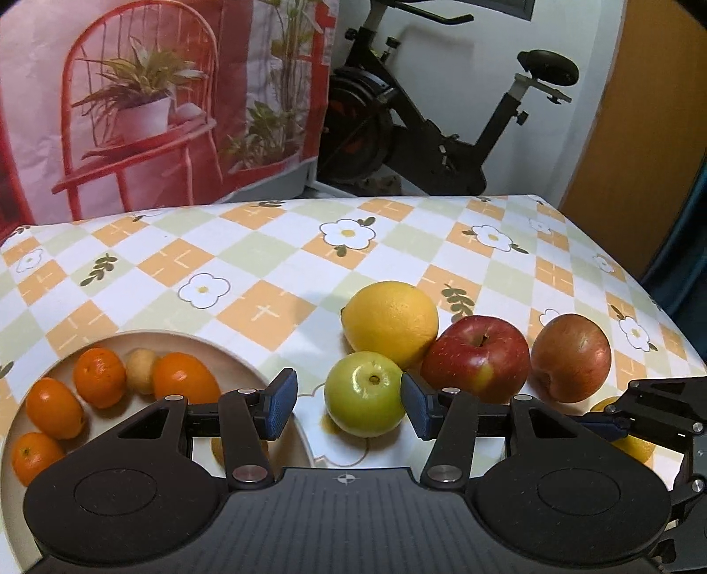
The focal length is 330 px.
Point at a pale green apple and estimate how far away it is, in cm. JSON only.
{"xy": [362, 387], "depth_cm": 15.9}
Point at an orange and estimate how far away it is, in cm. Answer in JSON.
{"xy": [99, 371], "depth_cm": 14.8}
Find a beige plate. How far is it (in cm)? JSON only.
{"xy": [288, 451], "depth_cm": 15.5}
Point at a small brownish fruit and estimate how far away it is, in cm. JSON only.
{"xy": [570, 355], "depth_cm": 18.4}
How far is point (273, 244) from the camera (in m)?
0.30
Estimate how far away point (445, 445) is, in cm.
7.0
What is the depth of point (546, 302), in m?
0.29
